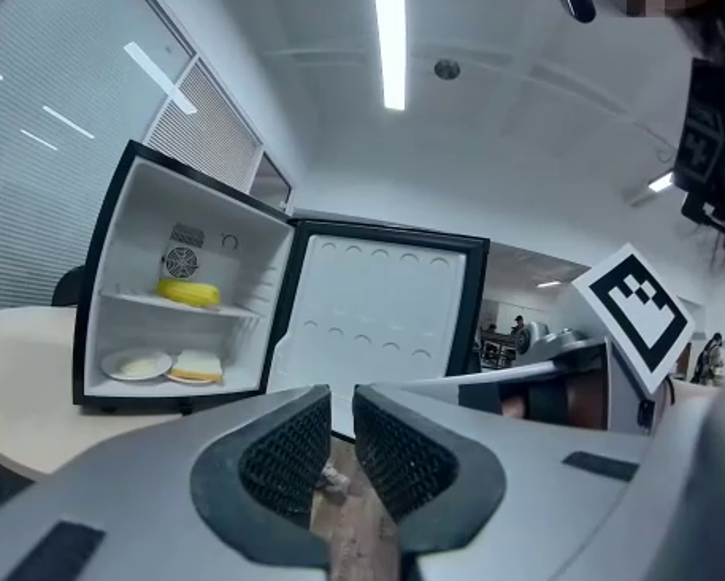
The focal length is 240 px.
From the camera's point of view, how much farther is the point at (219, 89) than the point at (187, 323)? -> About 65.8 centimetres
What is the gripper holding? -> Nothing
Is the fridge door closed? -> No, it's open
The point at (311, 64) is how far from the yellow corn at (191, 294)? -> About 276.5 centimetres
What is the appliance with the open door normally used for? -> Keeping food cold
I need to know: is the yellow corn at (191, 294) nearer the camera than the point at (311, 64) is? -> Yes
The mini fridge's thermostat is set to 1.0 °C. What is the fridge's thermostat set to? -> The mini fridge's thermostat is set to 1.0 °C.
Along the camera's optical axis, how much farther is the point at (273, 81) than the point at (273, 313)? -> About 117.7 centimetres
